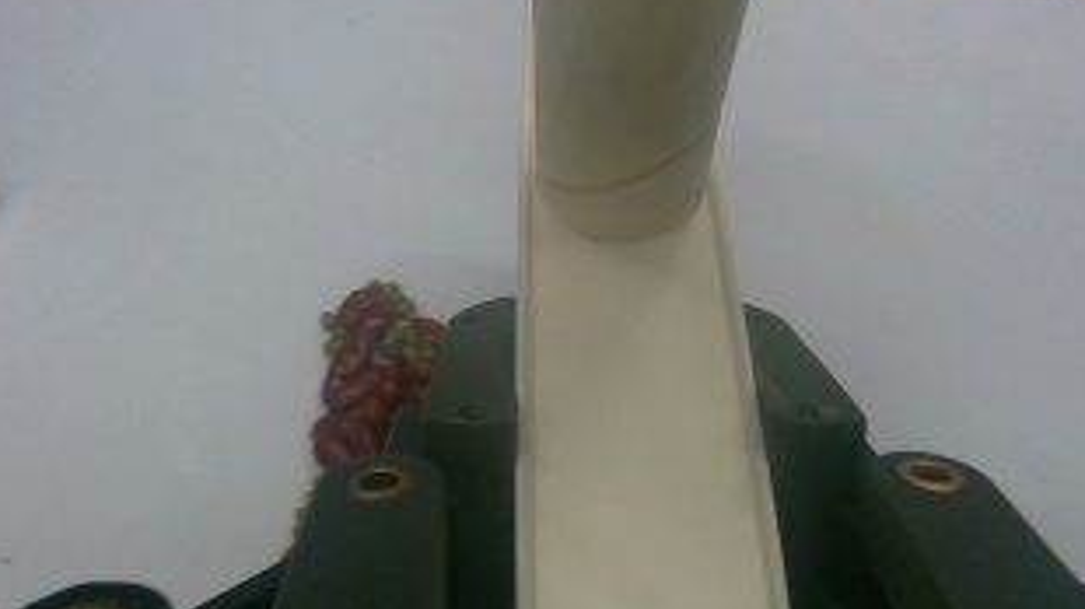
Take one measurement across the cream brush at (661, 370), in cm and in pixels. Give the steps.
Real size ~ 2.6 cm
Edge pixels: (519, 373), (750, 369)
Size in pixels = sqrt((750 - 519)**2 + (373 - 369)**2) = 231 px
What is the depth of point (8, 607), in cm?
16.7
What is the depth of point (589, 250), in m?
0.093
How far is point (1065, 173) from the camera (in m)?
0.218
